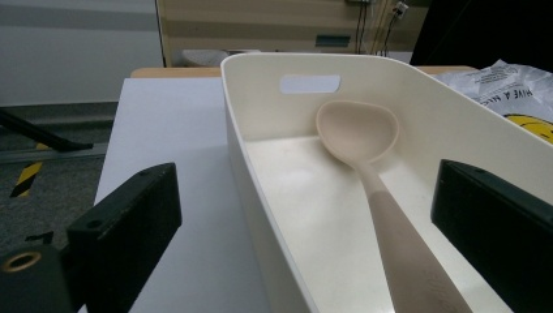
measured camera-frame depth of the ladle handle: 3.9 inches.
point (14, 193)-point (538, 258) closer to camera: Point (538, 258).
